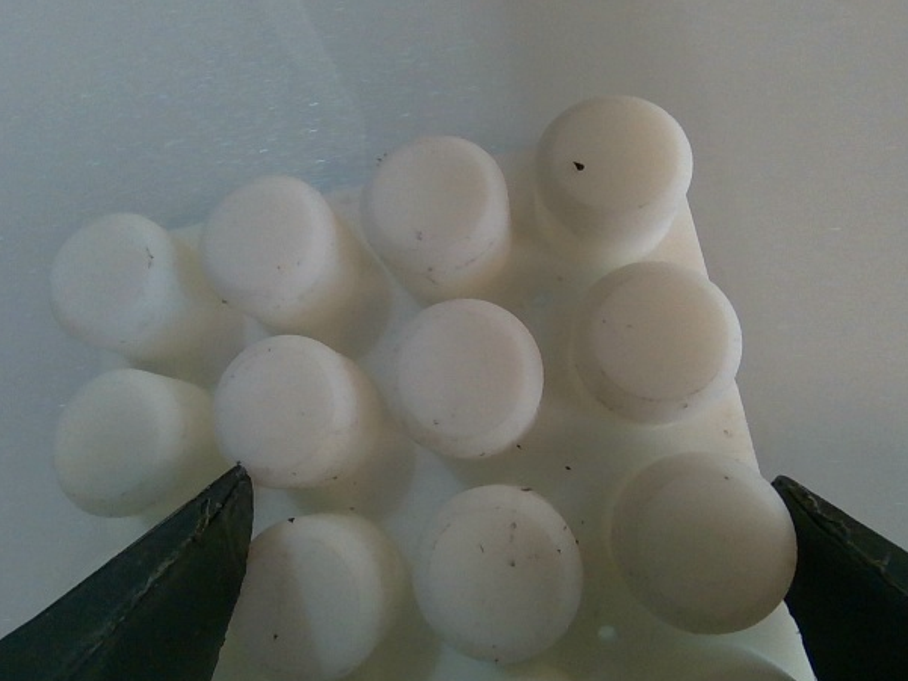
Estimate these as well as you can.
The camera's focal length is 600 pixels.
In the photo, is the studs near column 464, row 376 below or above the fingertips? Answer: above
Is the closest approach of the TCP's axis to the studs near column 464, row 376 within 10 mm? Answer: no
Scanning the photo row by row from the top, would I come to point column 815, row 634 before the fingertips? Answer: no
